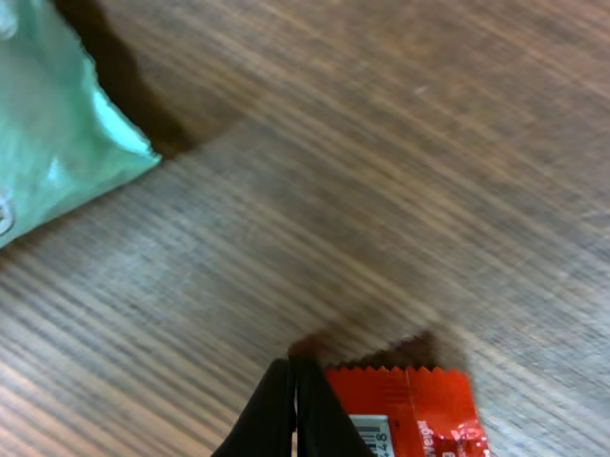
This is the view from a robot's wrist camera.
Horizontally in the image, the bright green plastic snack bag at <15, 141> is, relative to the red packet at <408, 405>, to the left.
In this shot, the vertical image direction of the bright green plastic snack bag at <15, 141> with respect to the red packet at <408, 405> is up.
